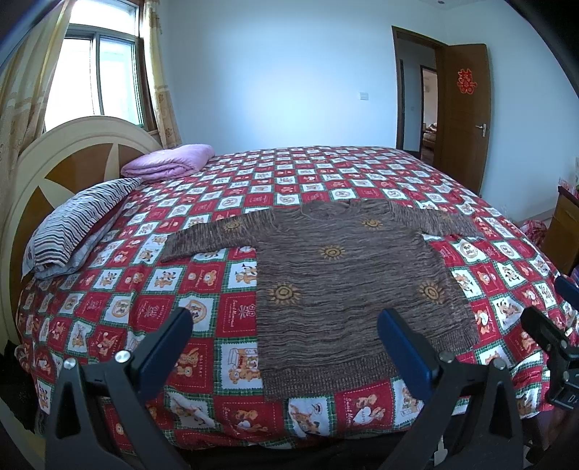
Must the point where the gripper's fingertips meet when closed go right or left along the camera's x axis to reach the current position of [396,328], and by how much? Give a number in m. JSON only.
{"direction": "right", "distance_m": 0.049}

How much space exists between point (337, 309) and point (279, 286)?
10.3 cm

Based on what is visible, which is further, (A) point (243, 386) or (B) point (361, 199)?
(B) point (361, 199)

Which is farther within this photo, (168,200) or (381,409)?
(168,200)

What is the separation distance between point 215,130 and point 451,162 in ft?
8.731

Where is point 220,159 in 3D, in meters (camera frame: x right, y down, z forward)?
(-0.398, -0.533, 1.273)

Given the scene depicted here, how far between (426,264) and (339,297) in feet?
0.640

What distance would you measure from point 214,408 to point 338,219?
471 millimetres

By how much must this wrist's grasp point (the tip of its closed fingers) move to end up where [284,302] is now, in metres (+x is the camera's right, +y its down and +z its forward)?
(0.002, 0.055, 0.203)

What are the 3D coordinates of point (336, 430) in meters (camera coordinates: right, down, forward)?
(0.063, 0.225, 0.191)

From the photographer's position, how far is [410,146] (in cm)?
333.4

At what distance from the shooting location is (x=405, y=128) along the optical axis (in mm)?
3114

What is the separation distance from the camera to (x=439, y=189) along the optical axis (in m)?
0.660

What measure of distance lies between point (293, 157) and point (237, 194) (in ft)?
1.827

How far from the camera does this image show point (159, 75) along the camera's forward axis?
115.9 centimetres

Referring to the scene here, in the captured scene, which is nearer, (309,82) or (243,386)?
(243,386)

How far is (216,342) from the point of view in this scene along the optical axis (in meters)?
0.284

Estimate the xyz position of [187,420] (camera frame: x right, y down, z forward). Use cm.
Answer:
(-12.3, 22.4, 19.5)

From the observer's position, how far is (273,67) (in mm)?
1552

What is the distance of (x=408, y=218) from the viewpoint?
496 millimetres

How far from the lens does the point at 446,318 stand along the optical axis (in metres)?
0.262

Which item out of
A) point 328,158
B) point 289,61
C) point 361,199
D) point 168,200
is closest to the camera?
point 361,199

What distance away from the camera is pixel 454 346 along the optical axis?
230 mm

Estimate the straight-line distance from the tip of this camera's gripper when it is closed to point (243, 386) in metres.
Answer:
0.189

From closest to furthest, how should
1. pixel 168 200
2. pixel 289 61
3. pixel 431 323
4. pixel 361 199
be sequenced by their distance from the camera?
pixel 431 323 → pixel 361 199 → pixel 168 200 → pixel 289 61

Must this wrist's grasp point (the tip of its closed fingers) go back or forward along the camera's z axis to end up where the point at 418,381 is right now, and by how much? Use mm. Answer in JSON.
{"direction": "back", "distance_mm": 71}

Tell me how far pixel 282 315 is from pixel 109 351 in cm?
30.1
